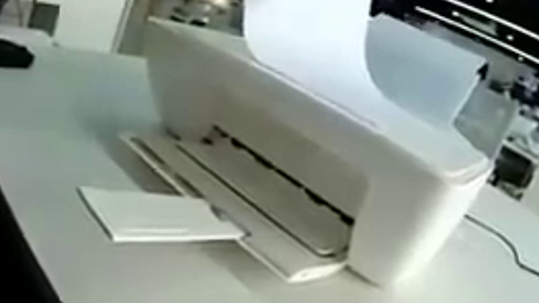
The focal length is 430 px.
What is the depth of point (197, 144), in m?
0.55
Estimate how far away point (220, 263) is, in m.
0.36
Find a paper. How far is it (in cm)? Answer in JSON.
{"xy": [136, 218], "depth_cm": 28.7}
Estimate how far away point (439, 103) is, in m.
0.60
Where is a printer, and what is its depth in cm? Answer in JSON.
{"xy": [330, 189], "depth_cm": 48.1}
